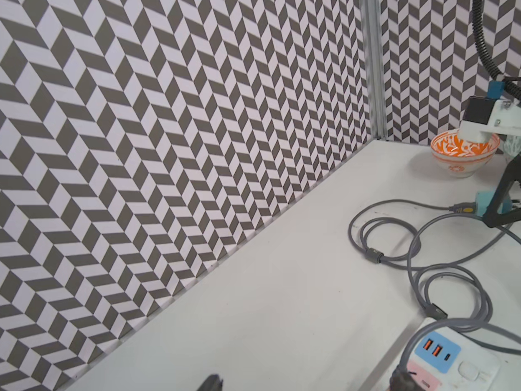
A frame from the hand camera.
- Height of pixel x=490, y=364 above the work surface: 0.02 m
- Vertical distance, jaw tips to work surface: 0.24 m
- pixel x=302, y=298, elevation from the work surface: 0.00 m
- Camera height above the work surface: 0.33 m
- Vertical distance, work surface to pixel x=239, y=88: 0.24 m
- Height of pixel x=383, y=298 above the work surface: 0.00 m
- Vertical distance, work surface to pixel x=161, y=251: 0.07 m
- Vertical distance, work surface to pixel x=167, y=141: 0.22 m
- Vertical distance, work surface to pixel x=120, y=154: 0.23 m
